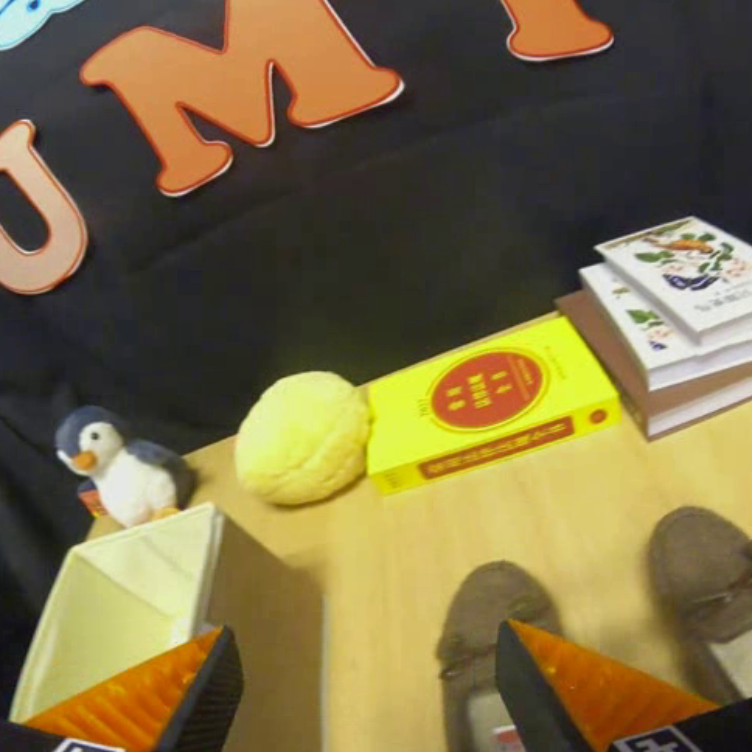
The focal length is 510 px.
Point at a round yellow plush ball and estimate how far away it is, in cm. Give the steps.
Pixel: (306, 428)
Opposite edges: (236, 438), (367, 438)
Apparent size = 367 - 236 = 131 px
Physical size ~ 13.4 cm
Depth = focal length * physical size / apparent size = 510 * 13.4 / 131 = 52.2 cm
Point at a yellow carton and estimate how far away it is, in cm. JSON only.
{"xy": [507, 396], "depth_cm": 49.5}
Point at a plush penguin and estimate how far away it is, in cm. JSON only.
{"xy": [140, 474], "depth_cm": 61.9}
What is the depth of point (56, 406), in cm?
88.7
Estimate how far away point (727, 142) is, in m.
0.470
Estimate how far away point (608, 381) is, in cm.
44.5
